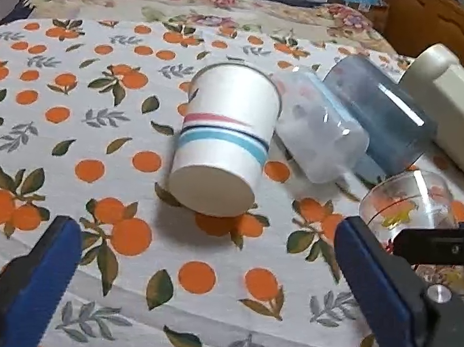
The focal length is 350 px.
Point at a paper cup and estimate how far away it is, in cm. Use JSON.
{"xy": [234, 107], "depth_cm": 21.7}
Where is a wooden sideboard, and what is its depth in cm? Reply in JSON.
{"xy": [425, 18], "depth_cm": 159.8}
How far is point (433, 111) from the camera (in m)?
0.30
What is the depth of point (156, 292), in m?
0.17
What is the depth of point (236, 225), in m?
0.22
